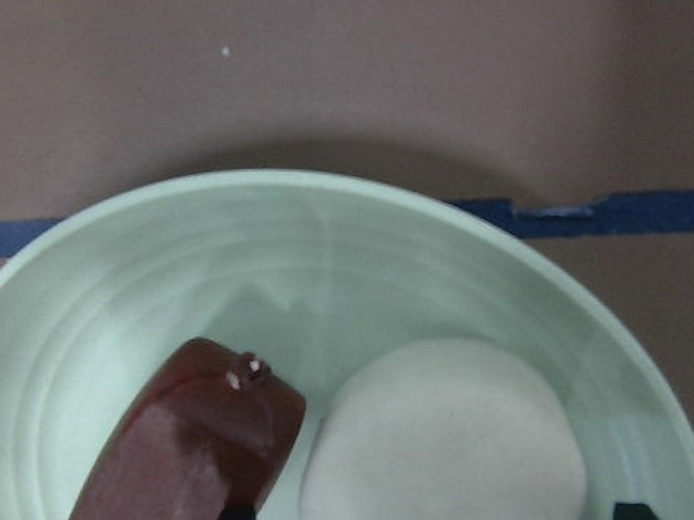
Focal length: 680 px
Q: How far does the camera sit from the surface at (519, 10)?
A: About 6 inches.
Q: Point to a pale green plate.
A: (346, 252)
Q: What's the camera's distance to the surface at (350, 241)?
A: About 6 inches.
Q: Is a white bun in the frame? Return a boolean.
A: True
